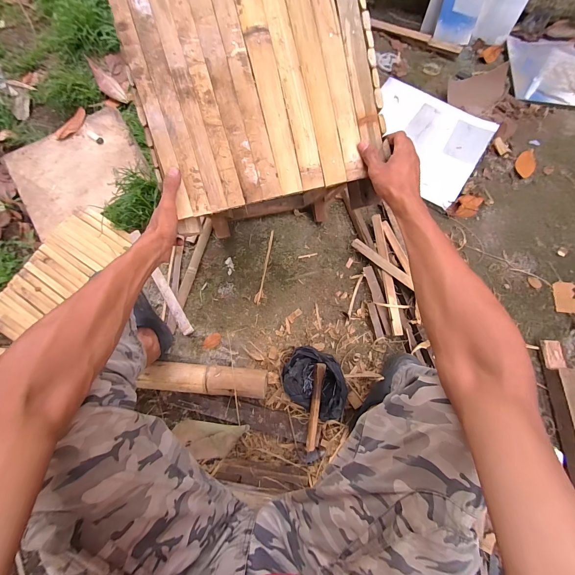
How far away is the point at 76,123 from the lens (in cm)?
110.5

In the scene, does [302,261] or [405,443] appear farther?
[302,261]

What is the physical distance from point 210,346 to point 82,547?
537mm

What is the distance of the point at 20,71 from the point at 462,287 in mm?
1870

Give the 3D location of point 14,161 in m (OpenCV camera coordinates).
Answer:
(-1.035, -0.478, 1.057)

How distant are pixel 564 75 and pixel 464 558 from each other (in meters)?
1.55

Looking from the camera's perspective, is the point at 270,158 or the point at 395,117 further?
the point at 395,117

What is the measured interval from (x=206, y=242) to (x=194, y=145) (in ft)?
1.64

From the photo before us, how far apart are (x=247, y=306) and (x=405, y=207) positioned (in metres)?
0.58

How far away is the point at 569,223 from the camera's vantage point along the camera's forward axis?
3.003 feet

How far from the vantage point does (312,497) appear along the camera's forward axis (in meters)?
0.41

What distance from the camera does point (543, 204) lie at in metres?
0.93

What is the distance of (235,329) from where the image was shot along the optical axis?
83.9cm

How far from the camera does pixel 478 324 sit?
0.928ft

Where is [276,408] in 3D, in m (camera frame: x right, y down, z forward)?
(-0.031, 0.339, 0.783)

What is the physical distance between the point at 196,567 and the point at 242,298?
0.60m

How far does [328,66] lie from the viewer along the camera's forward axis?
1.419ft

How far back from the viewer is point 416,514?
0.29 metres

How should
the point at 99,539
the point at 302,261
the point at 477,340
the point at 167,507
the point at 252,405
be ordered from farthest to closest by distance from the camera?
1. the point at 302,261
2. the point at 252,405
3. the point at 167,507
4. the point at 99,539
5. the point at 477,340

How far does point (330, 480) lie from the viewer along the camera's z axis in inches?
16.60

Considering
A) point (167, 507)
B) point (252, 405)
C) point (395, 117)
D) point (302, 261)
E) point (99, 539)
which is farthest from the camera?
point (395, 117)

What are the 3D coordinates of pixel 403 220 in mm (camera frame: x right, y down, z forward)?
(160, -92, 385)

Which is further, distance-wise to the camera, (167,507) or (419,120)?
(419,120)
